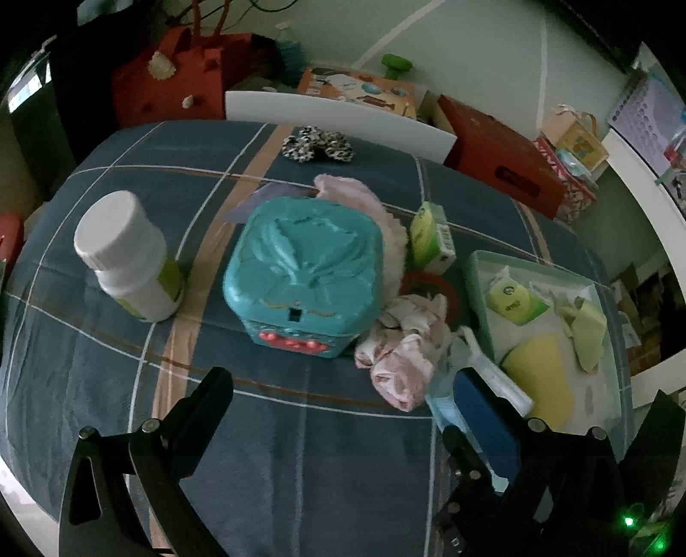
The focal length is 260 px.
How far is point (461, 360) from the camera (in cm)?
16.6
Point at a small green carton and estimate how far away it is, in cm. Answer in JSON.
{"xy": [431, 236], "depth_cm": 22.3}
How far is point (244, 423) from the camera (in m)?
0.160
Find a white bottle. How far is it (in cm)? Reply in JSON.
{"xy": [124, 262], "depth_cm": 11.4}
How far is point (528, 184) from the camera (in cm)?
45.5
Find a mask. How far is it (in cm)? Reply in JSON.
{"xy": [440, 401], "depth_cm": 15.4}
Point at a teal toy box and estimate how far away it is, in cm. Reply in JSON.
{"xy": [305, 270], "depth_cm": 12.7}
